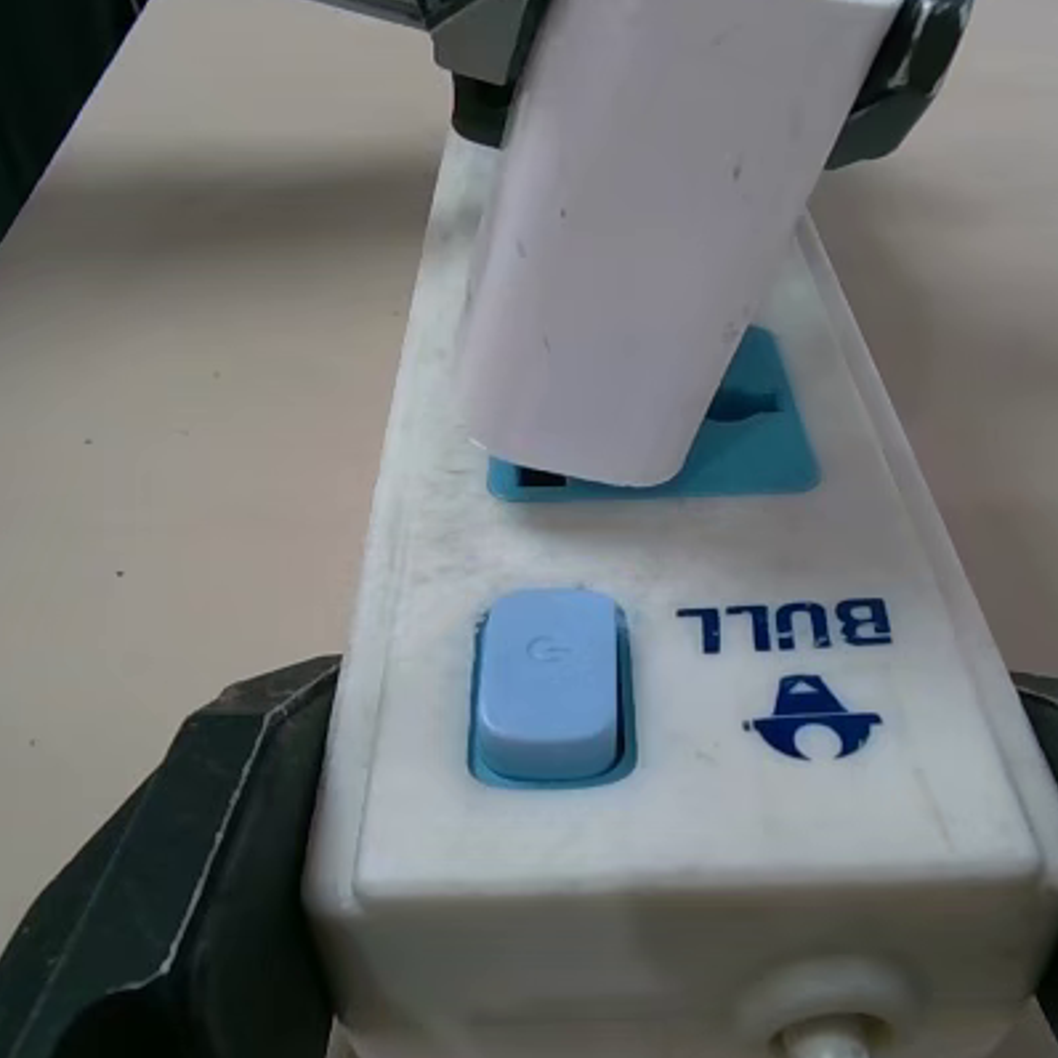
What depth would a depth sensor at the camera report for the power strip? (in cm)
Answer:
8.4
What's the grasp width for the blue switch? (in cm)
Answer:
1.2
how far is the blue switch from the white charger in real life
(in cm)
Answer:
4.0
